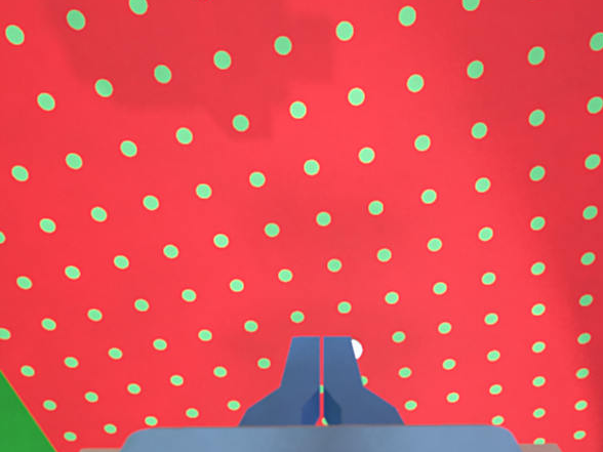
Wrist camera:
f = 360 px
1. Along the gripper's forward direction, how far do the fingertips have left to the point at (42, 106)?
10.2 centimetres
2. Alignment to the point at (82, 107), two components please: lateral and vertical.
12.9 centimetres left / 7.8 centimetres up
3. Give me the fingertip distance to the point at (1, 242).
22.0 centimetres
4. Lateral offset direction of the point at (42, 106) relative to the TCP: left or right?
left
